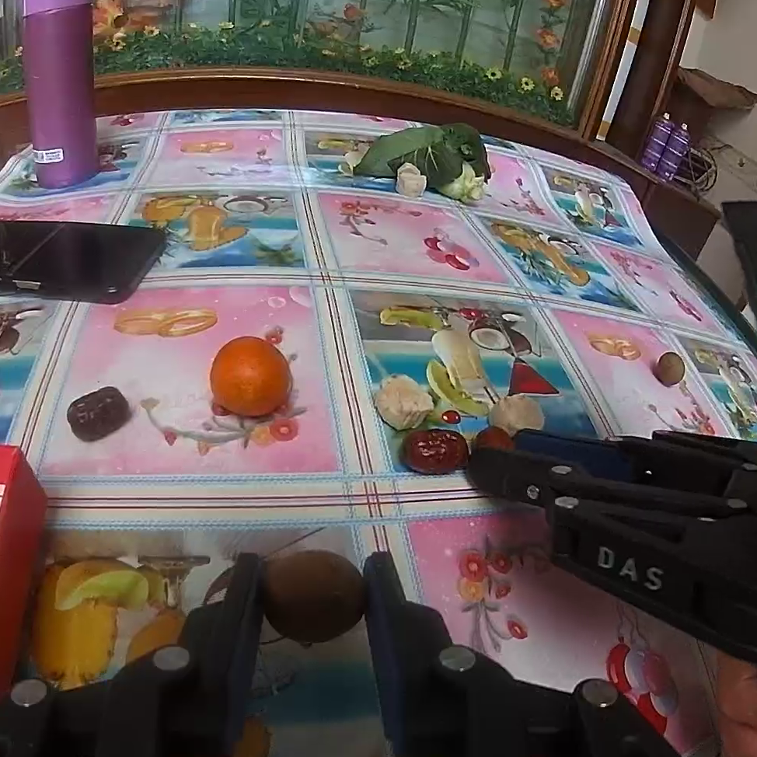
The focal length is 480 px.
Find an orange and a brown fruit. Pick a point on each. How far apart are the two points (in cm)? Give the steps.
Orange: pixel (251, 380), depth ≈ 18.3 cm
Brown fruit: pixel (312, 590), depth ≈ 10.7 cm
Gap across the image ≈ 6.3 cm
Depth gap = 18.3 - 10.7 = 7.6 cm
Straight-line distance = √(gap across the image² + depth gap²) = √(6.3² + 7.6²) = 9.9 cm
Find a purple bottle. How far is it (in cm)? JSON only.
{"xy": [57, 88], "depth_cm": 27.8}
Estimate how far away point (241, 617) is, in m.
0.094
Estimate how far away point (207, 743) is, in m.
0.065
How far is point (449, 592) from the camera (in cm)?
16.3
